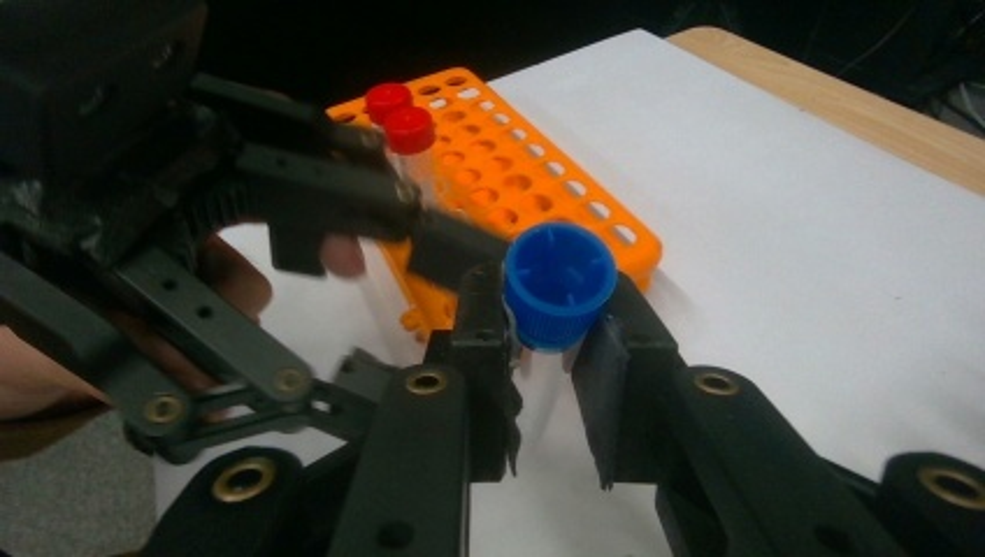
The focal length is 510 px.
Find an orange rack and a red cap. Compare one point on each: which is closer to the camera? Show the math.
Orange rack: pixel (514, 186), depth ~ 30.3 cm
Red cap: pixel (407, 124), depth ~ 20.5 cm
Comparison: 20.5 < 30.3
Closer to the camera: red cap
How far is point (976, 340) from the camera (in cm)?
25.4
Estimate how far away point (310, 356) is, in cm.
28.6
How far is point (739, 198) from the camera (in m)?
0.340
